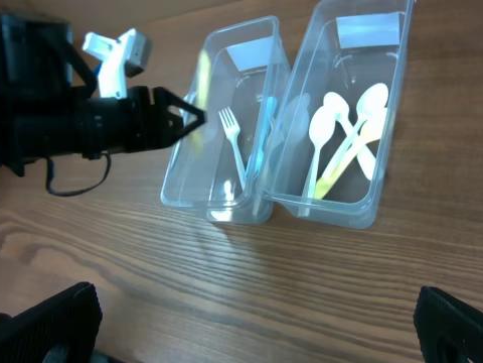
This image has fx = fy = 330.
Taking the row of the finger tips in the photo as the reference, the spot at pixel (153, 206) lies above it.
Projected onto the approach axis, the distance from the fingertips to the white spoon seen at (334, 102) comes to 0.419m.
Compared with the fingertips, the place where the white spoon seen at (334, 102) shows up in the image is higher.
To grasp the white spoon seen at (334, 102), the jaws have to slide right.
